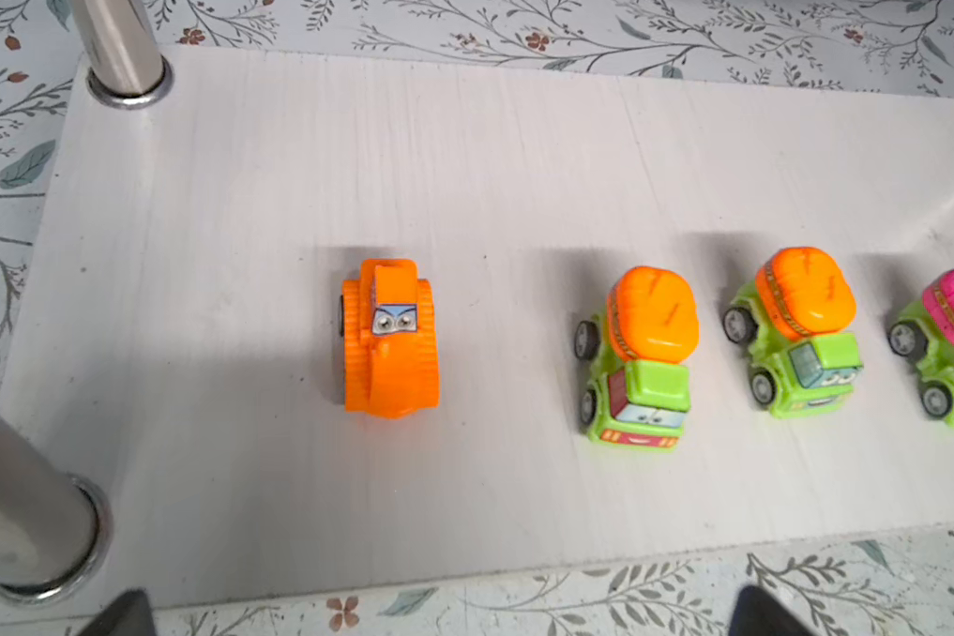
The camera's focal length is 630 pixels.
In this wrist-cam shot, is the orange toy vehicle seen at (386,327) right of the fingers?
no

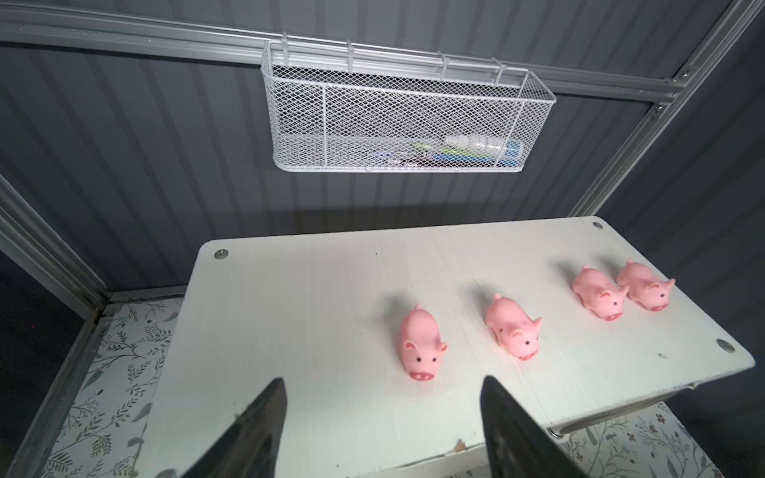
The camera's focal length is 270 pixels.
In this wrist-cam shot, is the pink pig seen at (649,289) right of the fingers?
yes

